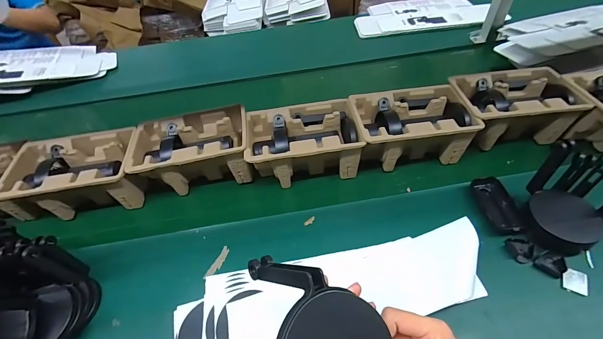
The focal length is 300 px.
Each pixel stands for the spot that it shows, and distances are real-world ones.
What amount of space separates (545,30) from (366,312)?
0.972 meters

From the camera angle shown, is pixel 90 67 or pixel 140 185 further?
pixel 90 67

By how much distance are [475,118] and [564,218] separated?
217 mm

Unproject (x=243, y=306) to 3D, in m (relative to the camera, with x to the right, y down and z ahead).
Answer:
(-0.087, 0.205, 0.445)

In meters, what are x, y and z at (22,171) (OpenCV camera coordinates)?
(-0.544, 0.005, 0.581)

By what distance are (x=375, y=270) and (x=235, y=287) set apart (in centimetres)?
22.1

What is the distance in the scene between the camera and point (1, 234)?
1.471 feet

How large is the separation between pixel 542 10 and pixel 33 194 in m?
1.425

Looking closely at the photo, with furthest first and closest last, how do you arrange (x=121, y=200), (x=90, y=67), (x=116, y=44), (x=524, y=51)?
(x=116, y=44)
(x=90, y=67)
(x=524, y=51)
(x=121, y=200)

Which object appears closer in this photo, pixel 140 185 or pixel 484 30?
pixel 140 185

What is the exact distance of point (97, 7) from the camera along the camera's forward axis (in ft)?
5.427

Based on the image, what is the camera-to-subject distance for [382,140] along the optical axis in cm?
53.9

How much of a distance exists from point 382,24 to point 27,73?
3.878 ft

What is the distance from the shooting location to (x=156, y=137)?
0.639m

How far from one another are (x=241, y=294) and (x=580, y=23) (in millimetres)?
1068

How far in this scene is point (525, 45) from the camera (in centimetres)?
75.8

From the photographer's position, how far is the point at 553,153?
1.491 ft

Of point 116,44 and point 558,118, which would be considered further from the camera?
point 116,44

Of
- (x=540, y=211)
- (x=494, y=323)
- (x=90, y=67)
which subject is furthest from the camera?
(x=90, y=67)

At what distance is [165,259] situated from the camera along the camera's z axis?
0.525 metres

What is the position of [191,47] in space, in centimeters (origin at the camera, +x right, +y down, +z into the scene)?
(-41.3, -45.6, 111.5)

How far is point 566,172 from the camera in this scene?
495 mm

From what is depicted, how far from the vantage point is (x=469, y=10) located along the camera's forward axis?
109.3 centimetres
